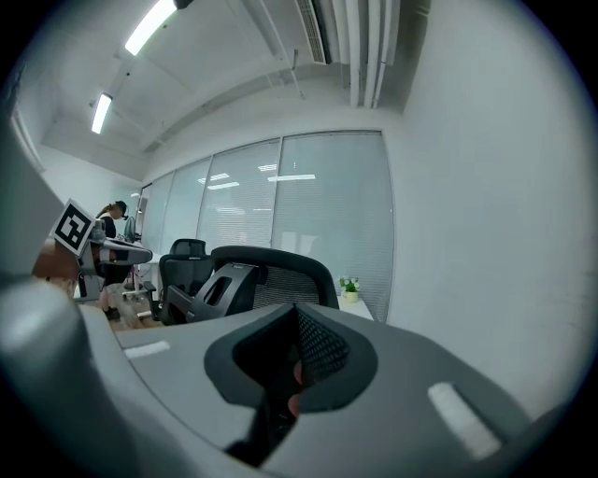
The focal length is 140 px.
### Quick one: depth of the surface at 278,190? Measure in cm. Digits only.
132.9

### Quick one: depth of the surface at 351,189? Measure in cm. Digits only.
114.2

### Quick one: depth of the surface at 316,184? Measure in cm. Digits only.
123.4

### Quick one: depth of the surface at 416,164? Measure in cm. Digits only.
97.0

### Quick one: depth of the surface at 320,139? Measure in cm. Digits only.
127.5

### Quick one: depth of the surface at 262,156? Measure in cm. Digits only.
143.8

